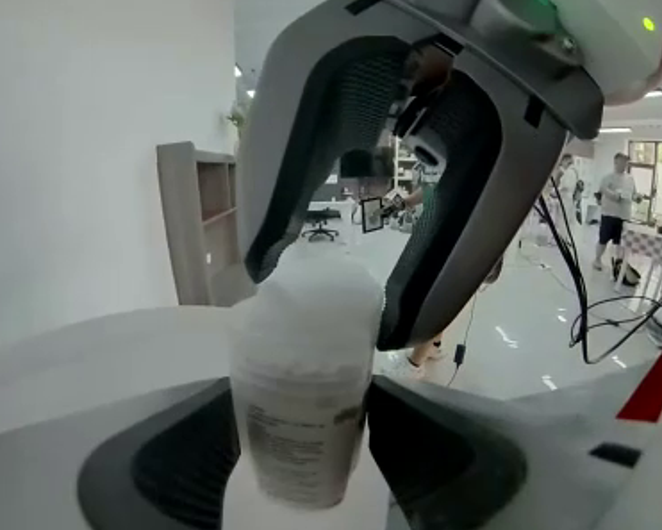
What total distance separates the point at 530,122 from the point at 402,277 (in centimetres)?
8.3

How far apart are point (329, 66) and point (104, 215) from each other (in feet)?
2.292

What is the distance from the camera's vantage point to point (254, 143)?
94 millimetres

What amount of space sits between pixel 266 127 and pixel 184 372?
0.240 meters

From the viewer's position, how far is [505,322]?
2475 mm

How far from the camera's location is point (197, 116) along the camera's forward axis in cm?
99.9

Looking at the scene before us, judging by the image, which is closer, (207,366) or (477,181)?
(477,181)

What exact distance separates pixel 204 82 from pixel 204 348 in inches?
51.50

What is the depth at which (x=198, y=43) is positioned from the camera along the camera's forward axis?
919 millimetres

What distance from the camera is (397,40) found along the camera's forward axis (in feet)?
0.291

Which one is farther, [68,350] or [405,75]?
[68,350]

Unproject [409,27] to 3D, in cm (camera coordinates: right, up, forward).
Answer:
(3.5, 9.8, 8.8)

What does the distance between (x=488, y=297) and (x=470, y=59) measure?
10.797ft

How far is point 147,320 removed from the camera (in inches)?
12.33

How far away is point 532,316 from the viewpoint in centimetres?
251.0

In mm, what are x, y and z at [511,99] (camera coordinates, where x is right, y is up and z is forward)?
(73, 64, 87)

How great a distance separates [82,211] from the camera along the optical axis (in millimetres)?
449

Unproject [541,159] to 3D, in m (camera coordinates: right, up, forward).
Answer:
(0.085, 0.040, 0.089)

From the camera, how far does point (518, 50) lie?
0.082 metres

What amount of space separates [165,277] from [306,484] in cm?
93.7
